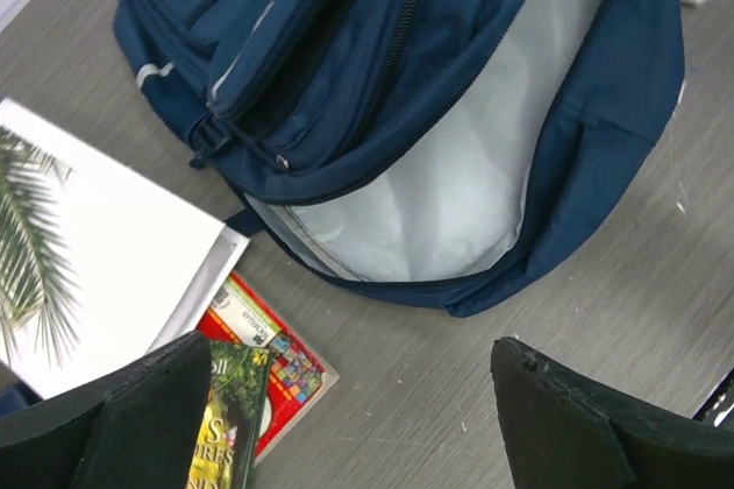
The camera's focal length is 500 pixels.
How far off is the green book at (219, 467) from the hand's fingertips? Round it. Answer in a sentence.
The gap from the gripper tips to the green book at (219, 467) is around 10 inches.
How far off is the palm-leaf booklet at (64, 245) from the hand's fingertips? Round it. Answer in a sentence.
The gap from the gripper tips to the palm-leaf booklet at (64, 245) is around 13 inches.
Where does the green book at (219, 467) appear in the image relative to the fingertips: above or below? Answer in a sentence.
The green book at (219, 467) appears below the fingertips in the image.
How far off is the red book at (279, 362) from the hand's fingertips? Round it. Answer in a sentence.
The gap from the gripper tips to the red book at (279, 362) is around 10 inches.
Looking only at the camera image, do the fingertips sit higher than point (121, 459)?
Yes.
